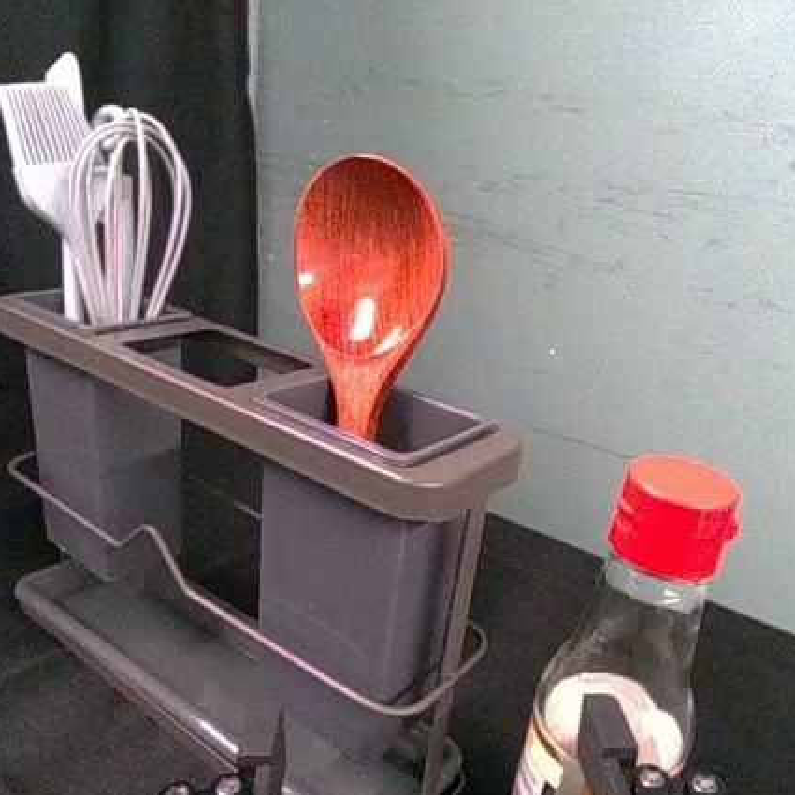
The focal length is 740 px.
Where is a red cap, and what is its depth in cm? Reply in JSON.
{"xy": [672, 528], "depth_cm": 18.3}
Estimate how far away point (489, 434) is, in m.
0.232
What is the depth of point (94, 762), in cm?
29.8
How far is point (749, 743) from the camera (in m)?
0.348
